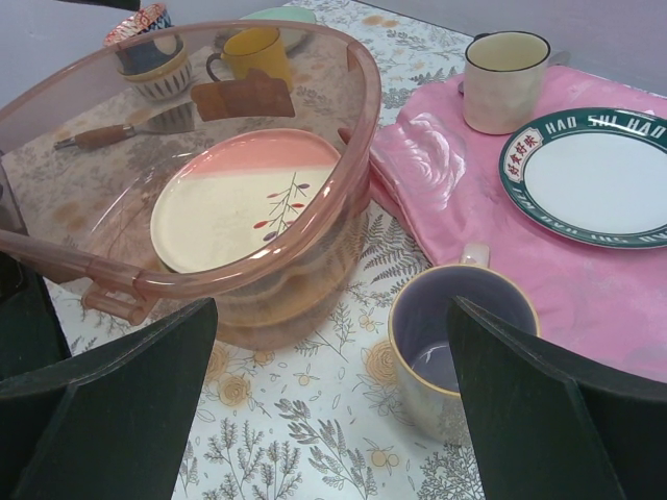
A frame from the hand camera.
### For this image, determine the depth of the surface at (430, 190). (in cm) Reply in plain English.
From the lens, the surface at (430, 190) is about 45.0 cm away.

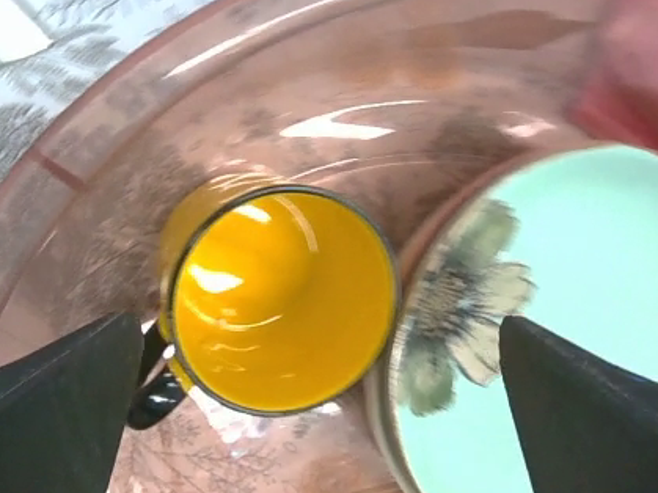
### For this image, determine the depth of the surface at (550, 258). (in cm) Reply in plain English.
From the lens, the surface at (550, 258) is about 28.4 cm away.

